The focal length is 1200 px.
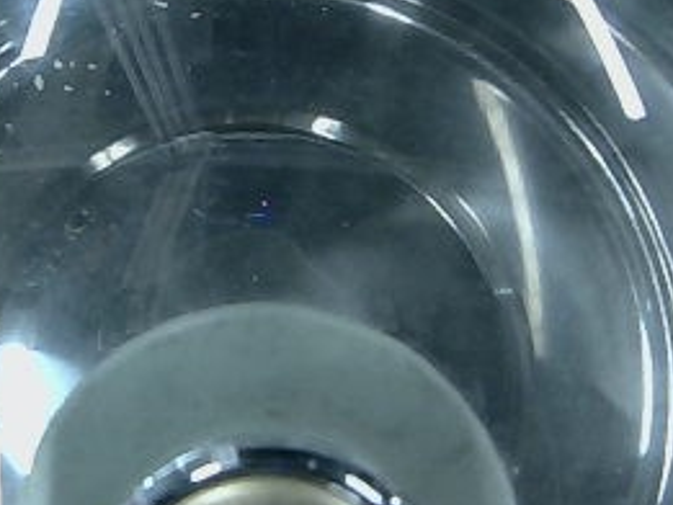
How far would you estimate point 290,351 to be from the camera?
0.165 m

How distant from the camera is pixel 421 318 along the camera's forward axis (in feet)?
0.751

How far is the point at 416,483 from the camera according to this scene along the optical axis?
0.531ft

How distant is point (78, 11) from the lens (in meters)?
0.208

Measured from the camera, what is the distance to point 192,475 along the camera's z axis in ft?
0.482
